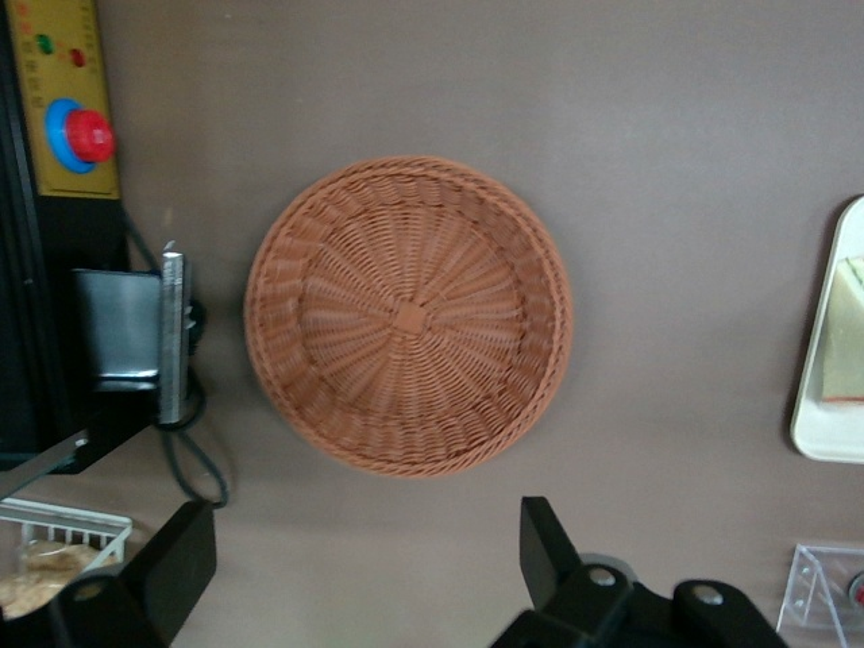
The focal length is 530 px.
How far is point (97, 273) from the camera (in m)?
0.448
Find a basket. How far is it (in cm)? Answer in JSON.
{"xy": [409, 317], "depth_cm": 50.5}
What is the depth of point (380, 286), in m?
0.499
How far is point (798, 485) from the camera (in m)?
0.548
